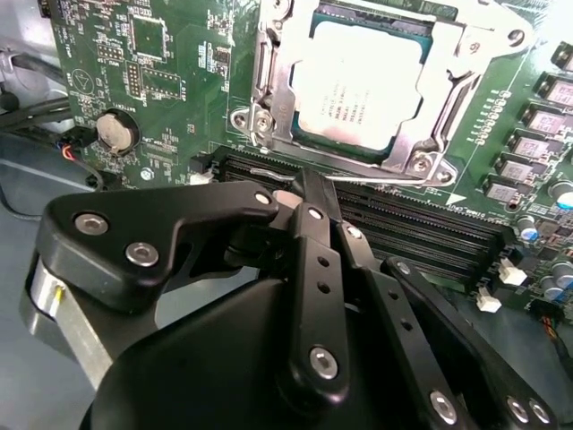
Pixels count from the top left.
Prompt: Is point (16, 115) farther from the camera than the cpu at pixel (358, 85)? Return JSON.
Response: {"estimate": true}

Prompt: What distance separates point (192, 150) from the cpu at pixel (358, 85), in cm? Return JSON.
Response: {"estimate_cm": 9.2}

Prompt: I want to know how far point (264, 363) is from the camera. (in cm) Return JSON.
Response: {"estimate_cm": 6.7}

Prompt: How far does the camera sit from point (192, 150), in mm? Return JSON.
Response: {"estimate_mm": 184}

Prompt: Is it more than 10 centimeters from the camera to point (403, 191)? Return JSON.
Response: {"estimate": true}

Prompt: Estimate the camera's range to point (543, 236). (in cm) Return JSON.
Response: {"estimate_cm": 15.7}

